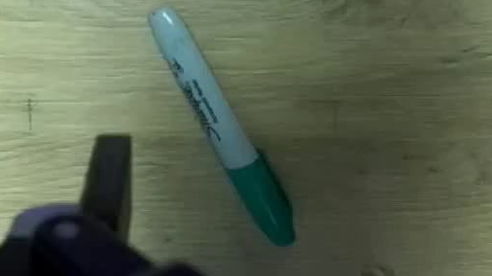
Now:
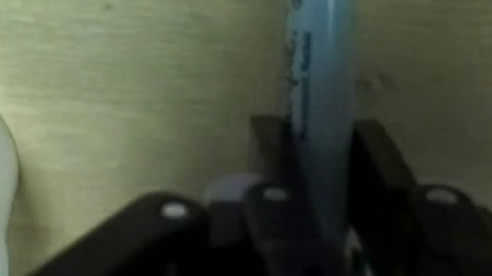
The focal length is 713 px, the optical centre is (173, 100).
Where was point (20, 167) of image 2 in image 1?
out of view
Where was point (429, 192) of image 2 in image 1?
on the gripper
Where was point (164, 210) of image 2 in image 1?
on the gripper
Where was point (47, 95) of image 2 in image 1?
out of view
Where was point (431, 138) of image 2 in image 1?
out of view
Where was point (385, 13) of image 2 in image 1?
[380, 223]
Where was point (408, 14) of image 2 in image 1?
[398, 222]
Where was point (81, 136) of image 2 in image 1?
out of view
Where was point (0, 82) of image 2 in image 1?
out of view
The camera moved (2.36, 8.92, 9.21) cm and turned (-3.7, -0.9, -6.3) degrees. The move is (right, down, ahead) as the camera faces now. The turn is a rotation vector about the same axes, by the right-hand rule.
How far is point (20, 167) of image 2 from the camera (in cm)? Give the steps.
Match in image 1: out of view, so can't triangulate
Estimated depth ≈ 33.0 cm
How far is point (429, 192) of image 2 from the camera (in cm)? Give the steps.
Match in image 1: it moves with the camera, so can't triangulate
Estimated depth ≈ 12.9 cm
